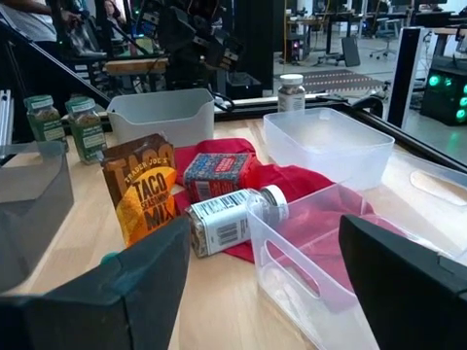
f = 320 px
Is the brown taco packet at (x=142, y=190) at a distance of less than 10 cm from the tips of the gripper fingers? True or false?
Answer:
false
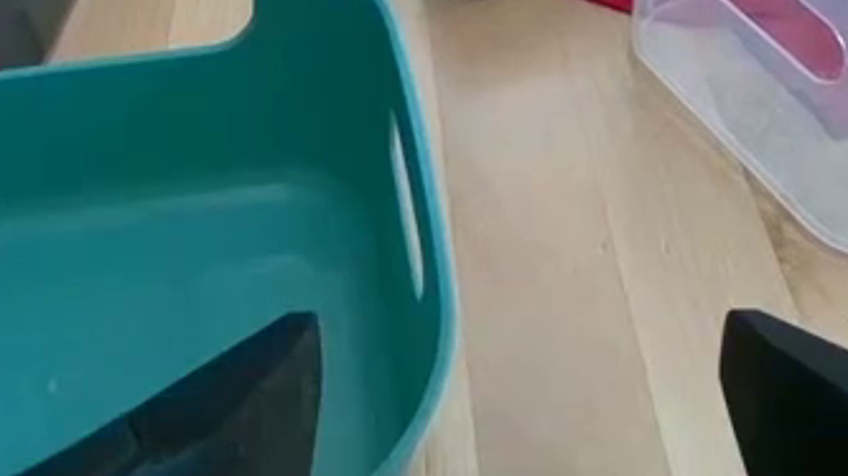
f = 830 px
Is the teal tray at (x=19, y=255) at a distance of less than 40 cm from the tips of the gripper fingers? True or false?
Answer:
true
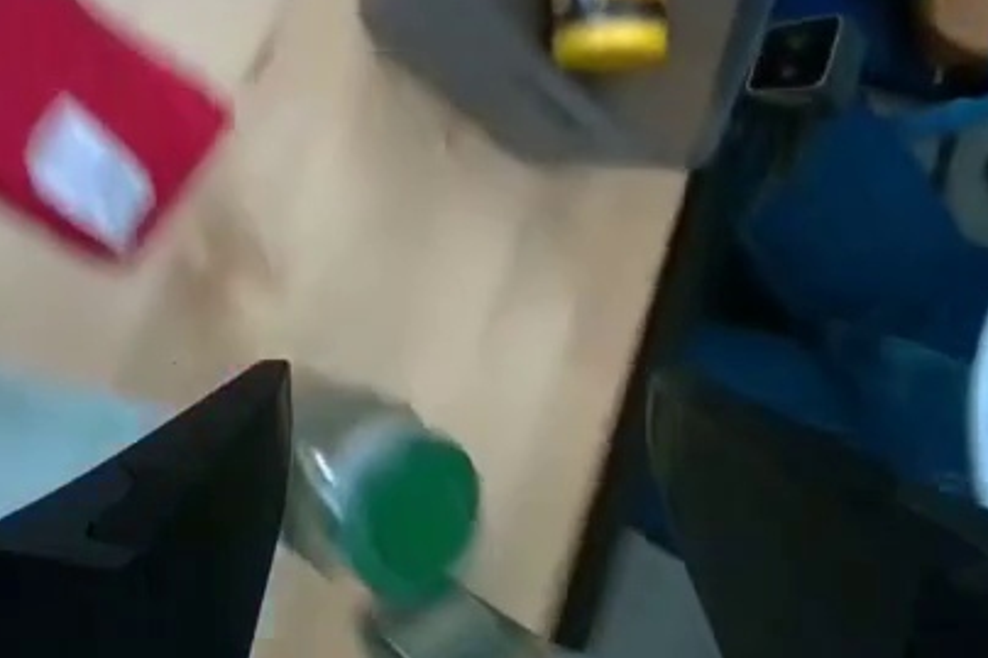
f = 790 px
Is the green lid at (x=404, y=510) at a distance of less than 23 cm from the tips of the gripper fingers? True or false?
Answer:
true
